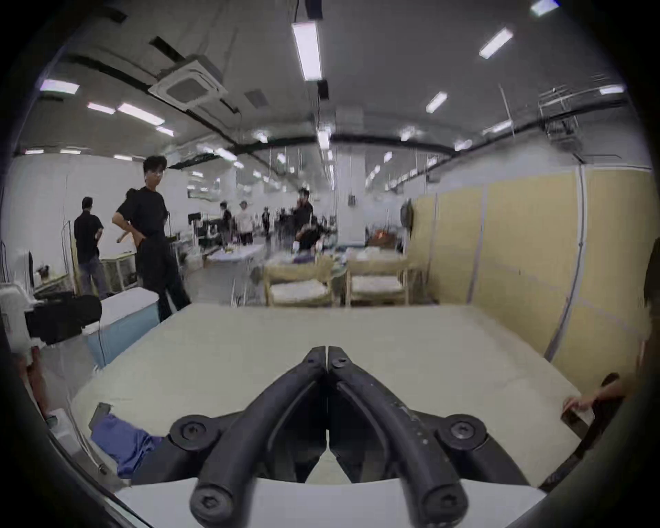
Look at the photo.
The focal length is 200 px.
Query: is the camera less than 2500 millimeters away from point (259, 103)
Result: No
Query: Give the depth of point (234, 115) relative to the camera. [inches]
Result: 212.2 inches
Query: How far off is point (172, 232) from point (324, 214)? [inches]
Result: 211.7 inches
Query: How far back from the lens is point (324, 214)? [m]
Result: 7.388 meters
